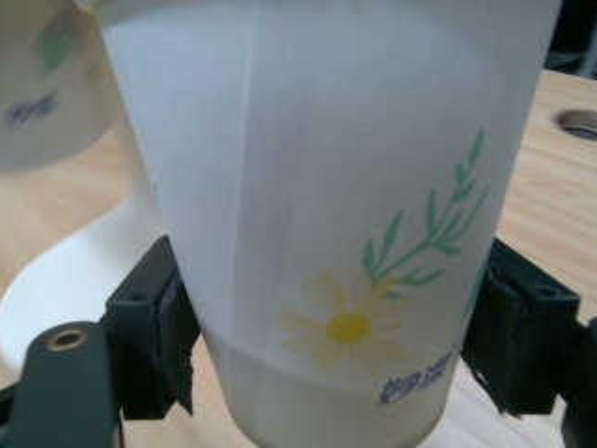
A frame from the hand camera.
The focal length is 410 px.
* **the point at x=523, y=239/the point at x=549, y=131 farther from lens:** the point at x=549, y=131
* **closest to lens, the point at x=398, y=344 or the point at x=94, y=96:** the point at x=398, y=344
* **farther item, the point at x=12, y=127 vs the point at x=409, y=366:** the point at x=12, y=127
* **depth to the point at x=69, y=305:** 211 mm
* **range the point at x=69, y=305 to the point at x=523, y=239:** 259 mm
